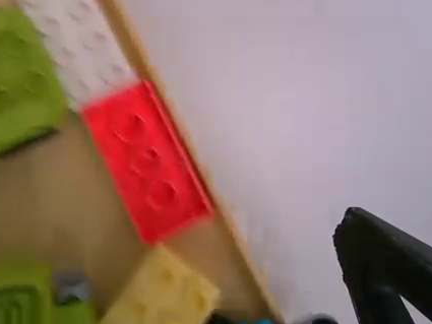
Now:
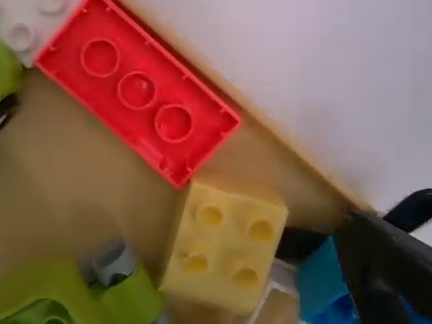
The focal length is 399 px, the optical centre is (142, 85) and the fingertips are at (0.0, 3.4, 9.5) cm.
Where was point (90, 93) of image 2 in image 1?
[111, 149]
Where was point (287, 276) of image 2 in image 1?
out of view
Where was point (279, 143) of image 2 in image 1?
[232, 242]
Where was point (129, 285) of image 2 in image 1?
[75, 311]
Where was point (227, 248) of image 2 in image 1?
[167, 306]
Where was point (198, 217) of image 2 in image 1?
[153, 274]
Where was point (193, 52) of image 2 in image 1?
[196, 150]
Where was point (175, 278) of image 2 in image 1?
[116, 316]
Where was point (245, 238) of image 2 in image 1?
[183, 302]
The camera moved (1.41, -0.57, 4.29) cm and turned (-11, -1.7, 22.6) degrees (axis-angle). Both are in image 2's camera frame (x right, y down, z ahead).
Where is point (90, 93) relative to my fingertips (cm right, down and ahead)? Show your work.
In image 1: (111, 149)
Lens distortion: small
With the camera's turn undone = (111, 149) rotated by (11, 1.7, -22.6) degrees = (135, 78)
Parallax in x = 135 - 90 = 45 px
Pixels from centre = 135 - 142 = -7 px
Depth = (focal length * move right - pixels from centre * move ahead) / parallax = (399 * 1.41 - (-7) * 4.29) / 45 = (562.59 - (-30.03)) / 45 = 592.62 / 45 = 13.2 cm
Right of the camera = (x - centre x) * depth / focal length = (90 - 142) * 13.2 / 399 = -1.7 cm
Down from the camera = (y - centre y) * depth / focal length = (93 - 85) * 13.2 / 399 = 0.3 cm
From the fingertips = (right, down, depth) - fingertips = (-1.7, 0.3, 13.2) - (0.0, 3.4, 9.5) = (-1.7, -3.1, 3.7) cm
Would closing now pinch that exact spot? no
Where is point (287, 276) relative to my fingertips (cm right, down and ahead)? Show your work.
In image 1: out of view, so can't triangulate
Depth ≈ 13.8 cm
Right of the camera = (x - centre x) * depth / focal length = (287 - 142) * 13.8 / 399 = 5.0 cm
Down from the camera = (y - centre y) * depth / focal length = (276 - 85) * 13.8 / 399 = 6.6 cm
From the fingertips = (right, down, depth) - fingertips = (5.0, 6.6, 13.8) - (0.0, 3.4, 9.5) = (5.0, 3.2, 4.3) cm
Would closing now pinch that exact spot? no
